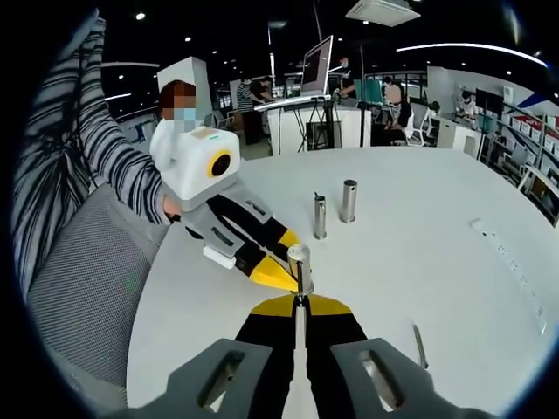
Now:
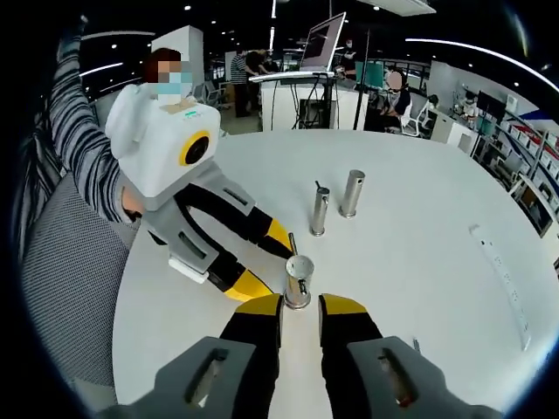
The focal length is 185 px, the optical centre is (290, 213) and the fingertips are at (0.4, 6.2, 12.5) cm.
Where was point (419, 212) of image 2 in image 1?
[416, 212]
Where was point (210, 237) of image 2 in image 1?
[237, 231]
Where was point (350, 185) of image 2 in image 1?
[346, 194]
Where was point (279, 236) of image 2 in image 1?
[289, 243]
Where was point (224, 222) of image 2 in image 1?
[246, 229]
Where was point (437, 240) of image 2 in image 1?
[435, 235]
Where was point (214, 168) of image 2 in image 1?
[238, 183]
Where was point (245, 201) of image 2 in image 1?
[264, 211]
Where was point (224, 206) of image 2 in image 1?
[246, 215]
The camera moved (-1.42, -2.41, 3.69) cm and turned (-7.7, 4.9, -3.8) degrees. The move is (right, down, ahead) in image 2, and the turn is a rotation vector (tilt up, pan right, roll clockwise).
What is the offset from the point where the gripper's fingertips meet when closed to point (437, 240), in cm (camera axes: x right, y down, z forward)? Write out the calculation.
In image 1: (435, 235)
Lens distortion: too large to triangulate
Depth ≈ 21.3 cm
Right of the camera ≈ 22.1 cm
Down from the camera ≈ 4.1 cm
From the fingertips = (right, down, depth) − fingertips = (22.1, 4.1, 21.3) − (0.4, 6.2, 12.5) = (21.7, -2.1, 8.8) cm
Is that point where the fingertips would close? no
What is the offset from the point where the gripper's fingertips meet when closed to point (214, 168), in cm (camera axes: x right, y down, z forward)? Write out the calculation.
In image 1: (238, 183)
Lens distortion: too large to triangulate
Depth ≈ 16.2 cm
Right of the camera ≈ -7.3 cm
Down from the camera ≈ -4.3 cm
From the fingertips = (right, down, depth) − fingertips = (-7.3, -4.3, 16.2) − (0.4, 6.2, 12.5) = (-7.7, -10.5, 3.7) cm
Is that point where the fingertips would close? no
